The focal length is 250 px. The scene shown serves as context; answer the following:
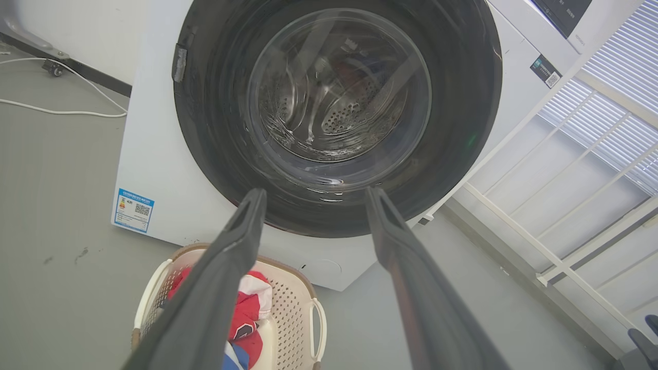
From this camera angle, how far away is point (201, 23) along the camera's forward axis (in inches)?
12.42

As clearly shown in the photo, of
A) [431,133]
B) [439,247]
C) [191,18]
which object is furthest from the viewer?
[439,247]

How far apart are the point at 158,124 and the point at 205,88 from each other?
126mm

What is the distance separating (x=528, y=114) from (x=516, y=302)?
133.1 cm

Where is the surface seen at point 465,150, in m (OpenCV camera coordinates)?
(0.237, -0.047, 0.425)

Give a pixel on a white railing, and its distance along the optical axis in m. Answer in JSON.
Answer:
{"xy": [554, 260], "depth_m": 1.587}

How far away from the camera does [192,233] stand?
56.3 cm

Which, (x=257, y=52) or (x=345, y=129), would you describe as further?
(x=345, y=129)

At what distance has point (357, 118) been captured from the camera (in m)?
0.48

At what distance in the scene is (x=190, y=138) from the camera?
0.40m

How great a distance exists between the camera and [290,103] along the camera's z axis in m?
0.45

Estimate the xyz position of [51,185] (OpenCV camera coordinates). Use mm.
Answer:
(-640, 17, 563)

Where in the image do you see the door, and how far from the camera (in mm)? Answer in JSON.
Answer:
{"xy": [463, 103], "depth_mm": 388}

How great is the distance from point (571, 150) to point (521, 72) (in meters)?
1.60

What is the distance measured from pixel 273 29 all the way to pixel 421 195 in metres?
0.37

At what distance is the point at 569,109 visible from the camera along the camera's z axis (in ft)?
4.79

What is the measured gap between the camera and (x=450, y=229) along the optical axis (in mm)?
1614

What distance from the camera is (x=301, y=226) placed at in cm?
50.1

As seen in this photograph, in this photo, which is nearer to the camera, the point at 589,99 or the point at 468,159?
the point at 468,159
